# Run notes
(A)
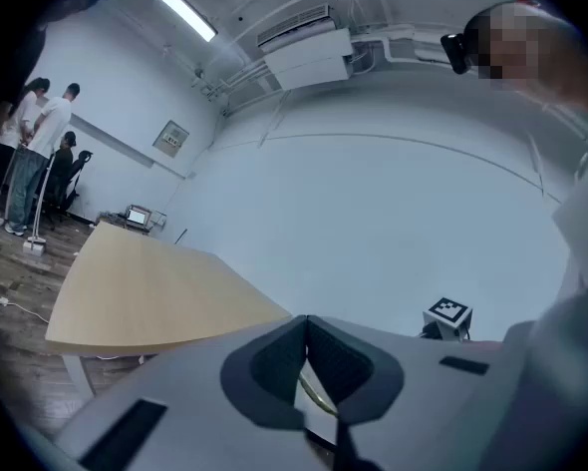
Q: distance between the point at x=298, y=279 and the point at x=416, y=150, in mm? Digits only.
1202
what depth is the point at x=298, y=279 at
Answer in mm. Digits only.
927
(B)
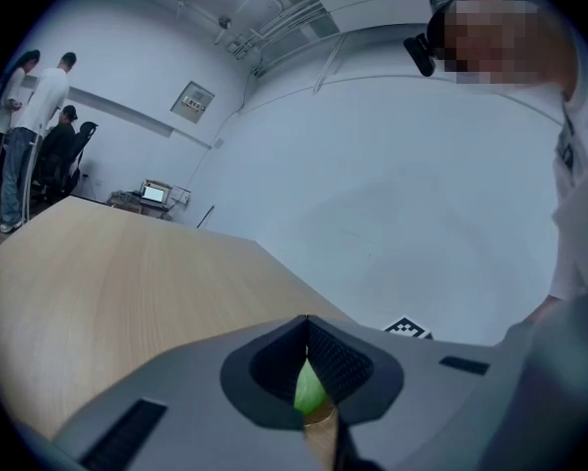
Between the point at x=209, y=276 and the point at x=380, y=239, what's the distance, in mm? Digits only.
616
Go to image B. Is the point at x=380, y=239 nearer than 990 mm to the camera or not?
yes
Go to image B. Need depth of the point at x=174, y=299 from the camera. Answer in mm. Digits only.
266
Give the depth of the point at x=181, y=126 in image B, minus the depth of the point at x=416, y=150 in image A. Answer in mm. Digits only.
899
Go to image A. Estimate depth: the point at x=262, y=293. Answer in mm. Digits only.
1009
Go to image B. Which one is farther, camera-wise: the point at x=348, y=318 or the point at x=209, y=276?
point at x=348, y=318
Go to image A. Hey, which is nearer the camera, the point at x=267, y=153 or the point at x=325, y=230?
point at x=325, y=230
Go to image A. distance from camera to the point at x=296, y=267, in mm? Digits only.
959
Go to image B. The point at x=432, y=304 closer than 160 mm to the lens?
no
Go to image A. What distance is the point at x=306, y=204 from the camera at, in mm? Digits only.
1064
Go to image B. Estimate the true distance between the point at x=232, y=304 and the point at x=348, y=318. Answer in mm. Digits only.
448
